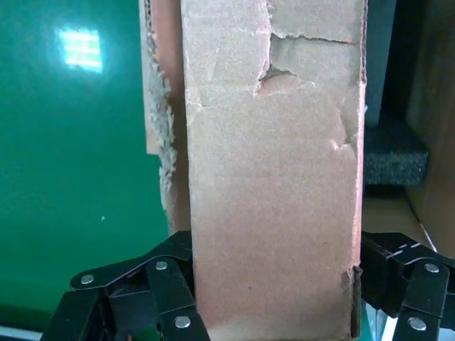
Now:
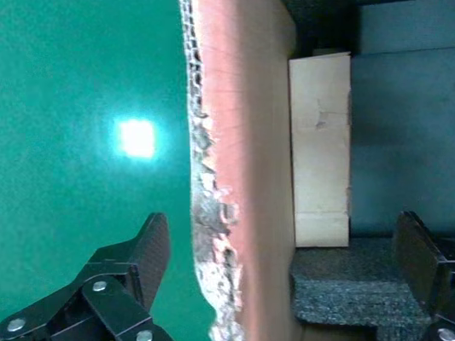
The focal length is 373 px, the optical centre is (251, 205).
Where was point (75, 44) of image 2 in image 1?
out of view
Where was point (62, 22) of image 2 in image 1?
out of view
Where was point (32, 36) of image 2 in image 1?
out of view
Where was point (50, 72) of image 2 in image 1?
out of view
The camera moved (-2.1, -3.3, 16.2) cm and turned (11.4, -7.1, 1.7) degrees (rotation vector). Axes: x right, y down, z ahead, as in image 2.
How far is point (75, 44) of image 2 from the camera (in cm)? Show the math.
Match in image 1: out of view, so can't triangulate
Depth by eye: about 38.8 cm
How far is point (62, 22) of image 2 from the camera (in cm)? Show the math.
Match in image 1: out of view, so can't triangulate
Depth by eye: about 38.6 cm
